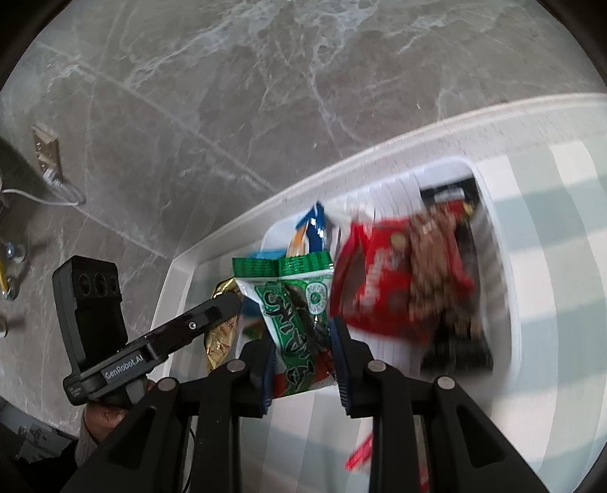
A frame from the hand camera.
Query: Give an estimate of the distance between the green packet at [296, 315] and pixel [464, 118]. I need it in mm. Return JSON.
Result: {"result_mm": 216}
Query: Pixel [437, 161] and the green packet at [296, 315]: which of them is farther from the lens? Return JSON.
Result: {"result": "pixel [437, 161]"}
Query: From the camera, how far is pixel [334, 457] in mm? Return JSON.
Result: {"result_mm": 142}
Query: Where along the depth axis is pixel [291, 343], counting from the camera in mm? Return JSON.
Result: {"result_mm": 108}
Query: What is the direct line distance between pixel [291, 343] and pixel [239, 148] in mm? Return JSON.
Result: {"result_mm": 218}
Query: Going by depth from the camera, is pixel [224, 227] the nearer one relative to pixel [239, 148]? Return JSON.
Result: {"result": false}
